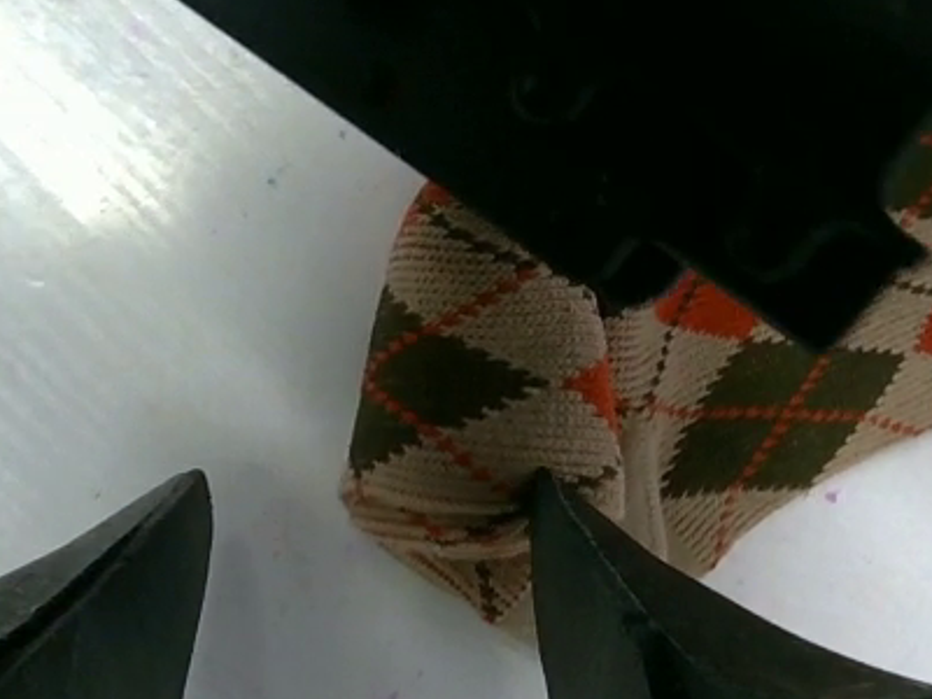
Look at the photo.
> tcp to the tan argyle sock along the approach axis, how far
a. 7.0 cm
b. 3.3 cm
b.
> Would you need to slide right to line up with the tan argyle sock?
a. Yes
b. No
a.
